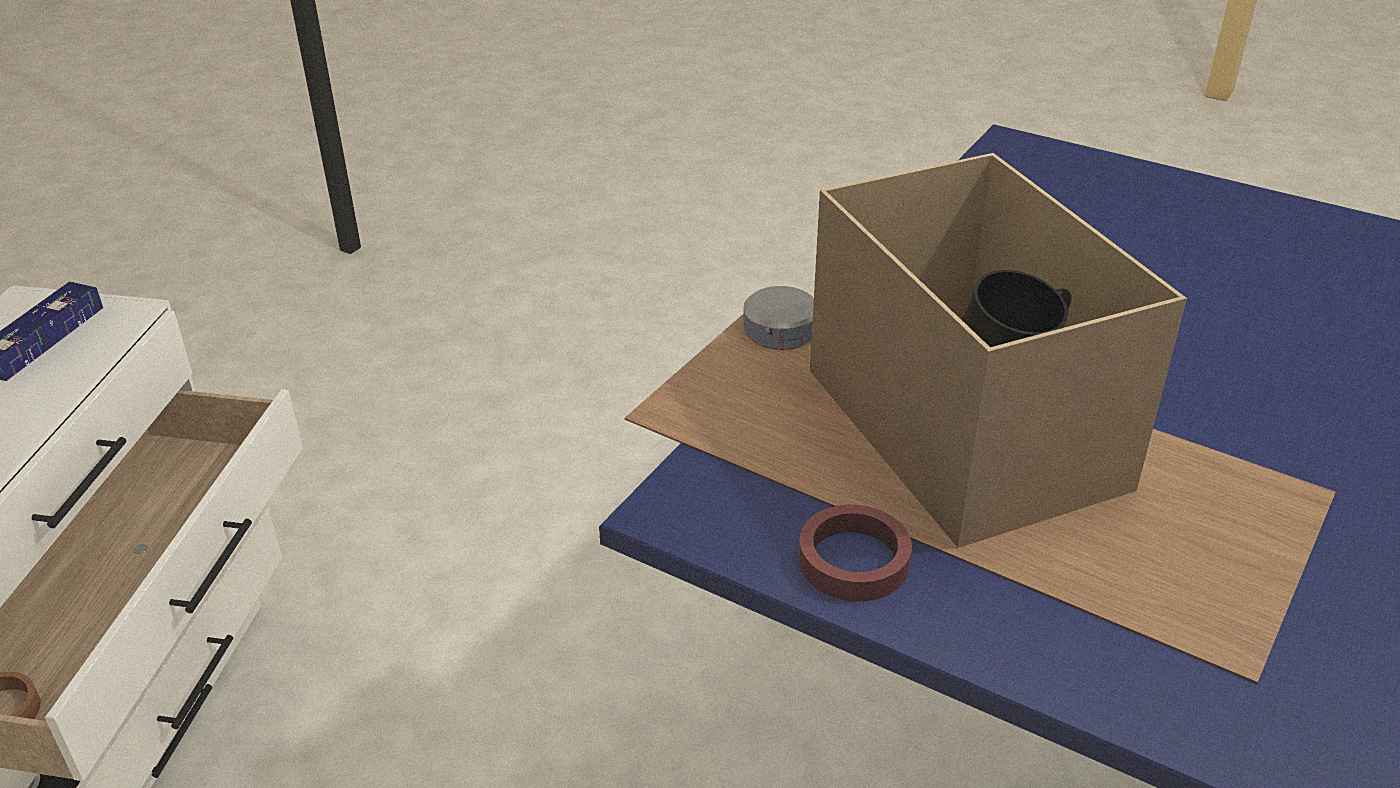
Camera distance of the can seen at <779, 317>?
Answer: 1.43 metres
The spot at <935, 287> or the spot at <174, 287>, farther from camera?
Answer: the spot at <174, 287>
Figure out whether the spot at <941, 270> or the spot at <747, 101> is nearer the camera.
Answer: the spot at <941, 270>
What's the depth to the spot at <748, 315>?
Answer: 1.44 metres
